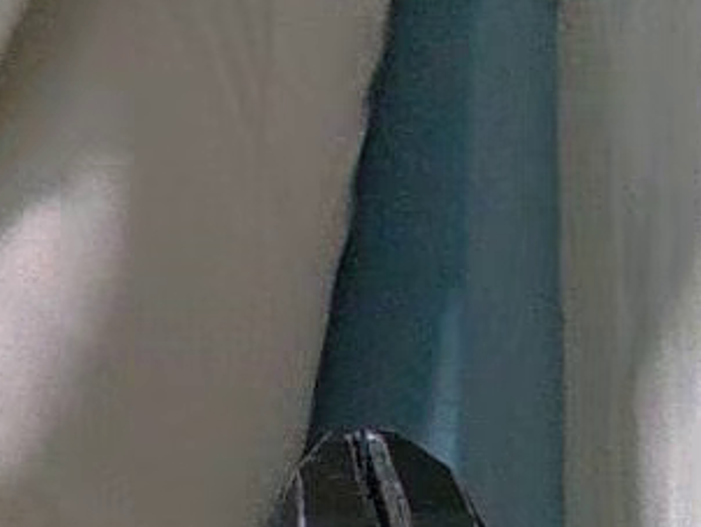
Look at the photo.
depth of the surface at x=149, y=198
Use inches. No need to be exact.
9 inches

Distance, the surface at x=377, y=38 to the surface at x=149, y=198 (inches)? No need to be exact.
5 inches

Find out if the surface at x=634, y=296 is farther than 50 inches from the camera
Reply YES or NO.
NO

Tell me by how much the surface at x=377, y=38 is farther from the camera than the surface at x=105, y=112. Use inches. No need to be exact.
5 inches

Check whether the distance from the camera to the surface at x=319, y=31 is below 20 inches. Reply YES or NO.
YES

